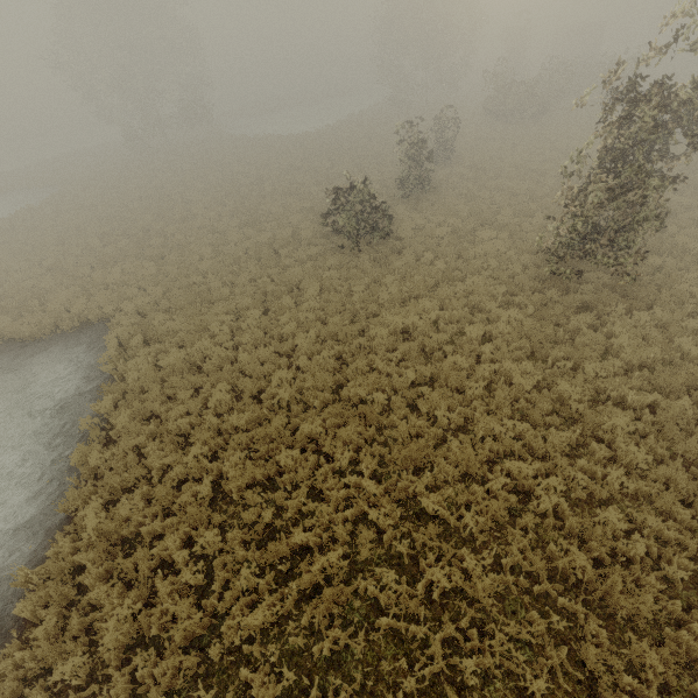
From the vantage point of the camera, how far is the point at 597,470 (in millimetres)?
7441

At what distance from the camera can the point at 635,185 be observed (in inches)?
392

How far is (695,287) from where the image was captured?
11024 mm

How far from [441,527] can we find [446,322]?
22.5ft

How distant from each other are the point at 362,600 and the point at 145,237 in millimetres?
22013

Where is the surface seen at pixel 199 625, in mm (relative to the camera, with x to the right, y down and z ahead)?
(-2528, 4696, 6318)

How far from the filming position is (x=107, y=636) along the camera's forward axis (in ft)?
19.9

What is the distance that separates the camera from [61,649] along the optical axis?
6380 millimetres

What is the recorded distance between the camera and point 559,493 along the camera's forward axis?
7.19m

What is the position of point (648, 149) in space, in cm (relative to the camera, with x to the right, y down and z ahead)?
(834, -554, 1027)

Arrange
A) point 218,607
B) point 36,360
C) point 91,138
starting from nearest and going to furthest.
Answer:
point 218,607
point 36,360
point 91,138

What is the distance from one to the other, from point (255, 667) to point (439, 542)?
3718 millimetres

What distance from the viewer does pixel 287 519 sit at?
7.83 m

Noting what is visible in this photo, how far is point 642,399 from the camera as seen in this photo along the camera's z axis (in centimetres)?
851

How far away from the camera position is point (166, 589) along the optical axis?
6871 millimetres

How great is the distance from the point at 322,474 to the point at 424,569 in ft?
9.29

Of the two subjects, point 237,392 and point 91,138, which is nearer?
point 237,392

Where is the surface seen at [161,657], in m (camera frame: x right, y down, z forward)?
(-3.16, 5.21, 6.28)

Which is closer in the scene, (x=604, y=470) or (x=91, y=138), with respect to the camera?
(x=604, y=470)

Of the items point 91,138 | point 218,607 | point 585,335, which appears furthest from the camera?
point 91,138

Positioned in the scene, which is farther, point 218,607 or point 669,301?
point 669,301
